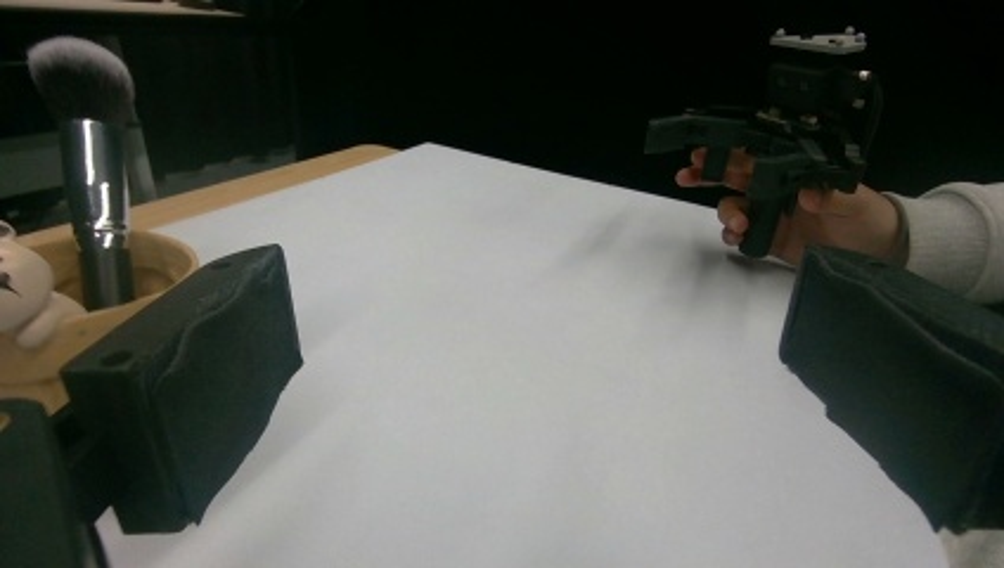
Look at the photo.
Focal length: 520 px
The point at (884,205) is 77 mm above the tabletop.
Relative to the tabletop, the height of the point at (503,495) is 0 mm.
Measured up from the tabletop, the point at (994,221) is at 80 mm.
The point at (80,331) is 73 mm above the tabletop.
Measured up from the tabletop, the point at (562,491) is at 0 mm.
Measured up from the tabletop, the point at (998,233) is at 73 mm.
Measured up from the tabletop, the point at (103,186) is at 99 mm.
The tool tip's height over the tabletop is 124 mm.
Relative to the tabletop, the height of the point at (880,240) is 53 mm.
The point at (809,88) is 152 mm above the tabletop.
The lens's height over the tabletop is 178 mm.
